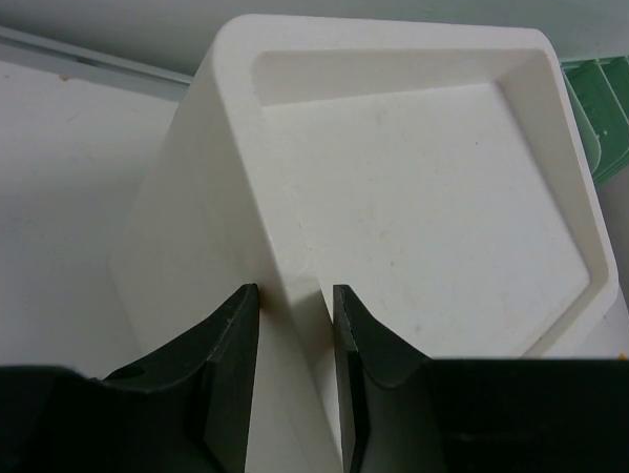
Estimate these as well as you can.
Could you estimate how far the point at (x=546, y=177) is from the camera in metres? Format: JSON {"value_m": 0.292}
Not the pixel distance, the real one: how far is the point at (x=546, y=177) from the point at (x=312, y=250) in metres? Format: JSON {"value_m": 0.209}
Which is the more faraway one, the point at (x=439, y=84) or the point at (x=562, y=153)? Format: JSON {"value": "point at (x=562, y=153)"}
